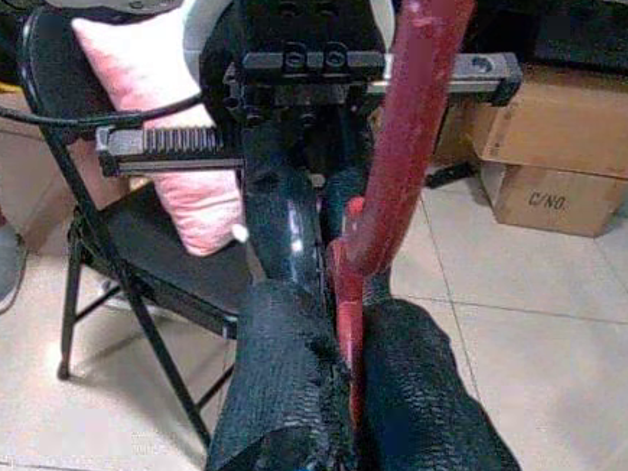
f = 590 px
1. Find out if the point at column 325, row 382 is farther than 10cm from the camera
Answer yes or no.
No
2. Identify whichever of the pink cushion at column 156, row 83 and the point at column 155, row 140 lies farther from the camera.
The pink cushion at column 156, row 83
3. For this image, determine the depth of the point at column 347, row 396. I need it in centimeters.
6.8cm
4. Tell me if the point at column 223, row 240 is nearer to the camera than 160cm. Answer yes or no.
Yes
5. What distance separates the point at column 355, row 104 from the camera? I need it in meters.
0.167m
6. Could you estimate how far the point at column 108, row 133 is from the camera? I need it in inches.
7.8in
